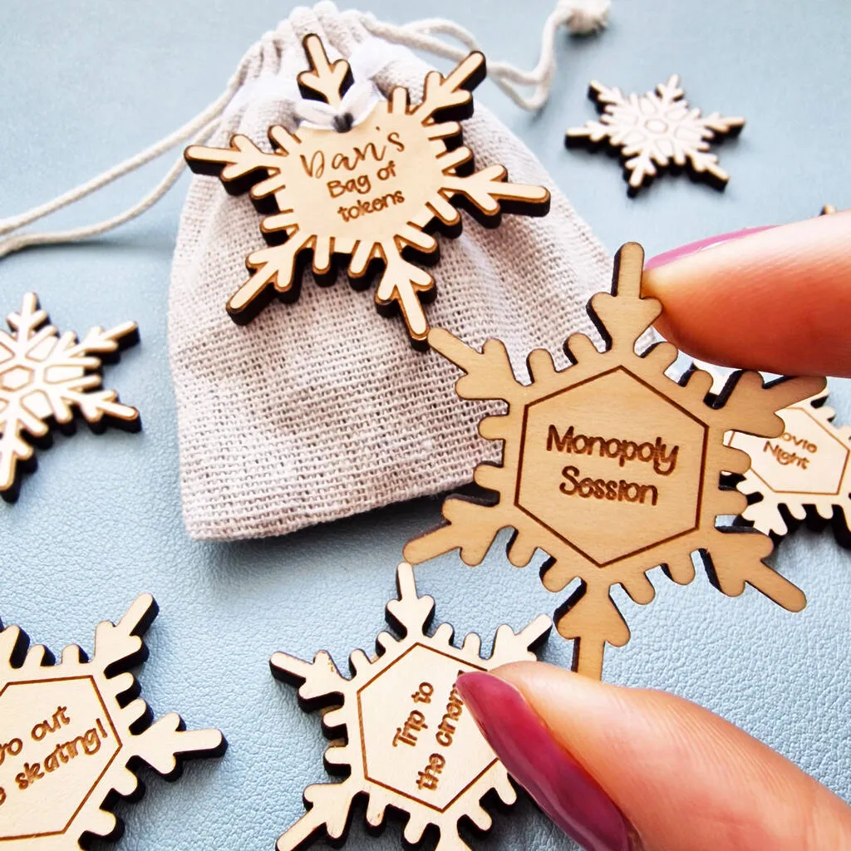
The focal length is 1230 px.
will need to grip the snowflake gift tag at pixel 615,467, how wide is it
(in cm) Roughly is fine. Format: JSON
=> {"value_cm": 6}
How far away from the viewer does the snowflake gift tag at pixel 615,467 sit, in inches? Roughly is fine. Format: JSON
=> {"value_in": 6}
